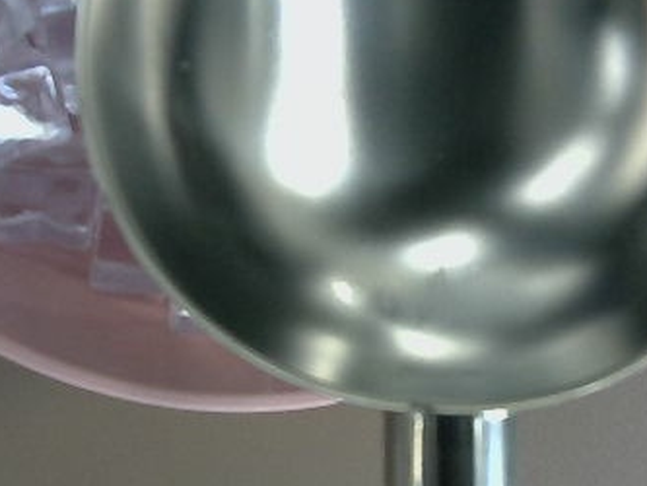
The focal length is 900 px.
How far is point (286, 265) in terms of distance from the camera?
0.125 meters

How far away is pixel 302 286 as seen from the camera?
0.408ft

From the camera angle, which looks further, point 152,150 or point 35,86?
point 35,86

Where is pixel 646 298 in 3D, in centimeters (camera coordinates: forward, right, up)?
(12.4, 4.5, -0.8)

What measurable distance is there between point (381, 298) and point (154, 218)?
1.32 inches

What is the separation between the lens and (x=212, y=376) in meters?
0.189

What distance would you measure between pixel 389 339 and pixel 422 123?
3.0 cm

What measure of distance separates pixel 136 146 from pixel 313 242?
2.8 cm

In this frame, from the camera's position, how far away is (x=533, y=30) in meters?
0.125

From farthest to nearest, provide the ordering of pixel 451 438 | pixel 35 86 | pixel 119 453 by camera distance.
pixel 119 453
pixel 35 86
pixel 451 438

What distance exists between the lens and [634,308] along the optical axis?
12.4 centimetres

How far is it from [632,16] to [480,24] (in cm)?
2.3

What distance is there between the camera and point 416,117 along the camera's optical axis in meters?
0.124

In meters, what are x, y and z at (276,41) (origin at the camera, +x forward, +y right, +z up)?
(0.125, -0.006, 0.028)

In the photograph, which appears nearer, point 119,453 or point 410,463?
point 410,463

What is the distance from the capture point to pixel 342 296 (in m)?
0.124

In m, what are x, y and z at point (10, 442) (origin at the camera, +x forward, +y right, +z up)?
(0.273, -0.093, -0.060)

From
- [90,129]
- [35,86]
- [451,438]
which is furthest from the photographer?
[35,86]

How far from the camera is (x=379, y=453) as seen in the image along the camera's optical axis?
0.281 meters

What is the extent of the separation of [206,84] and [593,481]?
0.218m

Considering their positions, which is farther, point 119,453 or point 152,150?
point 119,453

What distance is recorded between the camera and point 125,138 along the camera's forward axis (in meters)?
0.127

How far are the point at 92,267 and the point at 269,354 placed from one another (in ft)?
0.315
